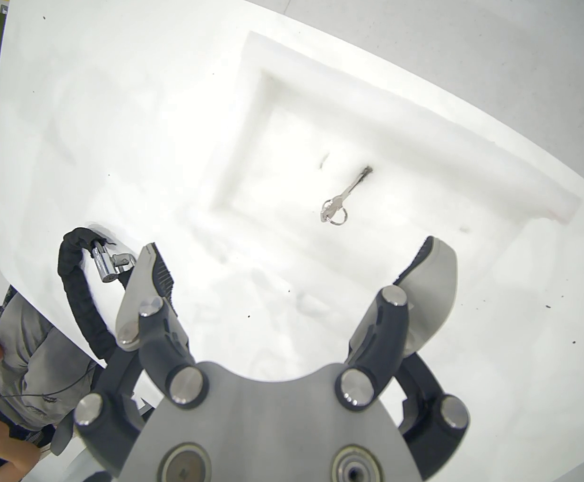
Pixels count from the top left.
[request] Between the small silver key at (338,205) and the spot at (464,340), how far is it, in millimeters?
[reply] 187 mm.
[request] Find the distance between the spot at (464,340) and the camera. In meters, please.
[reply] 0.225 m.
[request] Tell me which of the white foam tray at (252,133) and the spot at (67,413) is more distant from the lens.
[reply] The spot at (67,413).
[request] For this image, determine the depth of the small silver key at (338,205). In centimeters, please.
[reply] 20.0 cm.
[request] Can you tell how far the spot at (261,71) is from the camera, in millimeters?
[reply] 152 mm.
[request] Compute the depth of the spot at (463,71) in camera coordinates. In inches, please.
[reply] 6.4 in.
